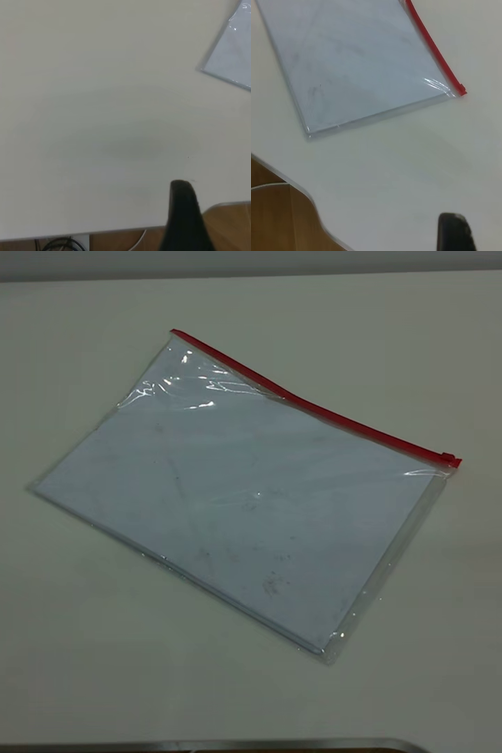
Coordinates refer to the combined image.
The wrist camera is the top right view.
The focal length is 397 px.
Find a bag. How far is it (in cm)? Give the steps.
Position in the image: (344, 44)
Endpoints: (280, 64), (416, 13)
Apparent size = √((416 − 280)² + (64 − 13)²) = 145 px
Real size ≈ 23.3 cm
Depth = focal length × real size ÷ apparent size = 397 × 23.3 ÷ 145 = 63.8 cm
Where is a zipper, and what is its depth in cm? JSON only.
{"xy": [426, 37], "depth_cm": 61.7}
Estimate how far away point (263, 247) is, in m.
1.27
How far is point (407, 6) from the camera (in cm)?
64.7
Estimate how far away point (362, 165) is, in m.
0.50
